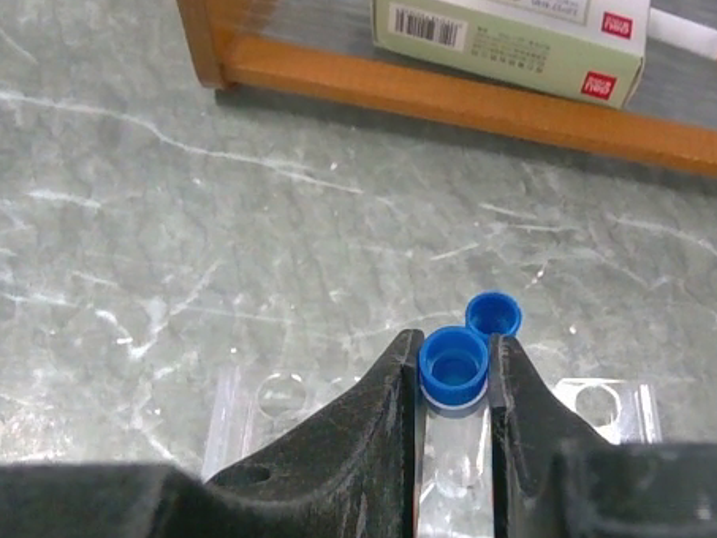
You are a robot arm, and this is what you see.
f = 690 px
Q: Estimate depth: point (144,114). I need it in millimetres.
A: 307 mm.
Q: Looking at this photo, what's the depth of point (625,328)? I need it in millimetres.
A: 253 mm.
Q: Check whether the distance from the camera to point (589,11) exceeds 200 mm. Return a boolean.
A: True
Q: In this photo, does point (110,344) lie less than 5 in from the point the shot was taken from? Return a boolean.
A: False
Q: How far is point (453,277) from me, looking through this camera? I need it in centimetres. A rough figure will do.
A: 26 cm.
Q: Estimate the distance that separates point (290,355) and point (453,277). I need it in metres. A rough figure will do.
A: 0.07 m.
